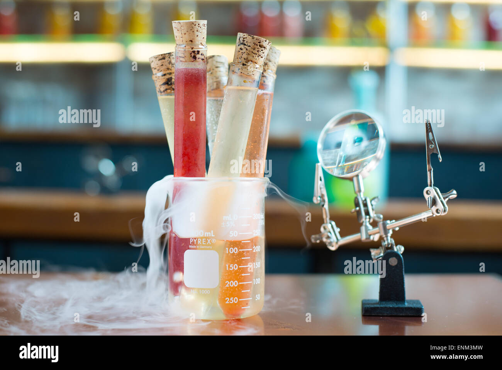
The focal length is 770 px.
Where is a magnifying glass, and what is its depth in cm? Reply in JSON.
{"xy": [351, 145], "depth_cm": 64.9}
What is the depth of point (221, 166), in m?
0.624
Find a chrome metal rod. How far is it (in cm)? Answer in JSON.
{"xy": [389, 227], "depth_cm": 63.6}
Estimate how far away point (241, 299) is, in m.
0.621
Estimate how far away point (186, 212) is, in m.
0.610
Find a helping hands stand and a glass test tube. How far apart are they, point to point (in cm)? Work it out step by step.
Helping hands stand: pixel (384, 230), depth ≈ 64.0 cm
Glass test tube: pixel (187, 125), depth ≈ 62.2 cm
Offset in the image plane ≈ 18.3 cm
Depth offset = 64.0 - 62.2 = 1.8 cm
Straight-line distance = √(offset in the image plane² + depth offset²) = √(18.3² + 1.8²) = 18.4 cm
